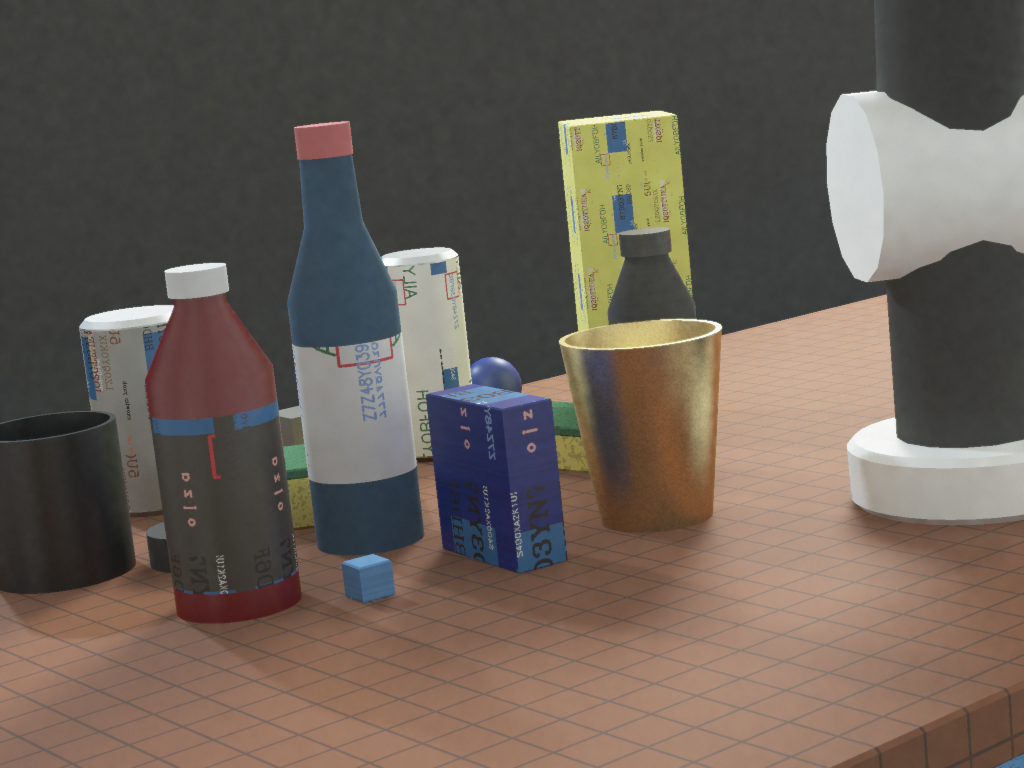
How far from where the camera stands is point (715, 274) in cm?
210.0

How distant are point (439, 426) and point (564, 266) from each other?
0.929 meters

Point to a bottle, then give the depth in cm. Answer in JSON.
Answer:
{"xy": [349, 363], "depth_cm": 106.4}

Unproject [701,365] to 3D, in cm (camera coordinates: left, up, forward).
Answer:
(-10.0, 1.0, 105.2)

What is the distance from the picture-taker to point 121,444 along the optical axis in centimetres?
121.4

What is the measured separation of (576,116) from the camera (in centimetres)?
196.4

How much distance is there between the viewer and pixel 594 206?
128.0 centimetres

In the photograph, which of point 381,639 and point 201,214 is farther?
point 201,214

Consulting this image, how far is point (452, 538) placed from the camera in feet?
3.496

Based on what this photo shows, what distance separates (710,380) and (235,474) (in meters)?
0.260

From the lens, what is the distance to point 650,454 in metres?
1.054

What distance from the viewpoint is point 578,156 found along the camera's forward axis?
50.13 inches

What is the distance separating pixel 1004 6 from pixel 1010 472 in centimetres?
23.2

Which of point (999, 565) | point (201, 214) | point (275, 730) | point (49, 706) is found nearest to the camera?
point (275, 730)

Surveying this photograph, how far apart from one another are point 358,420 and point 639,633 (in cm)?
23.9

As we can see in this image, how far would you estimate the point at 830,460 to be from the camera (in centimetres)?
118.7

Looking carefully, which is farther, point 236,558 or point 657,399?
point 657,399

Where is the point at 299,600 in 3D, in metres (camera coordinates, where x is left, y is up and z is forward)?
(0.107, -0.109, 1.007)
